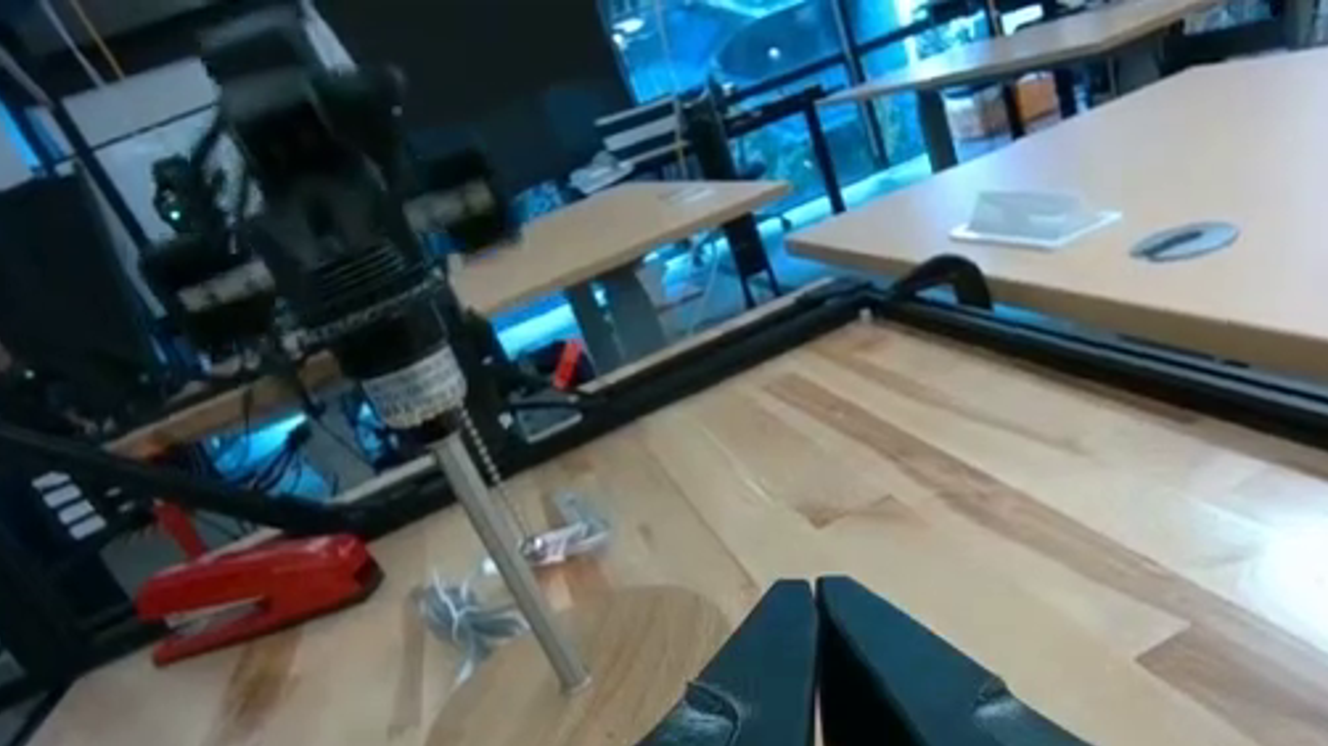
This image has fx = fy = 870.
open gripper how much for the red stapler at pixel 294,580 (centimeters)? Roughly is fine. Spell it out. six centimetres
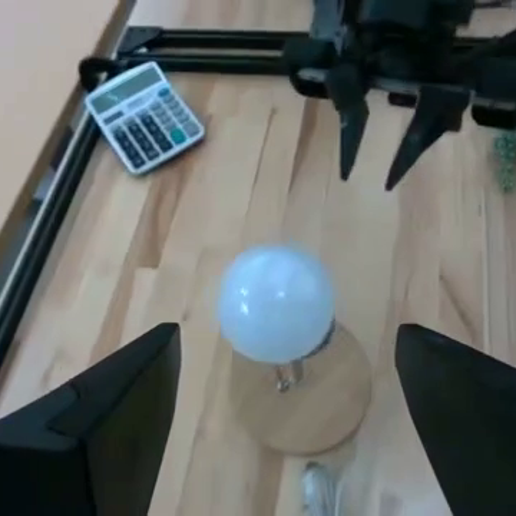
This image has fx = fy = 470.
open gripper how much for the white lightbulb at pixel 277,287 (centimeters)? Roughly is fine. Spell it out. six centimetres
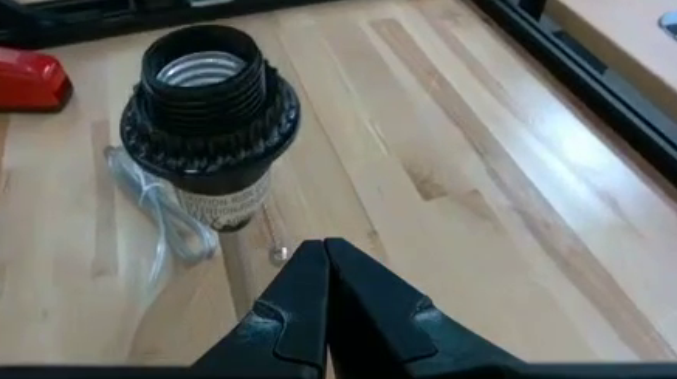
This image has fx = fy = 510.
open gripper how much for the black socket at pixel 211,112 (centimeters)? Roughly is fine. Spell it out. four centimetres
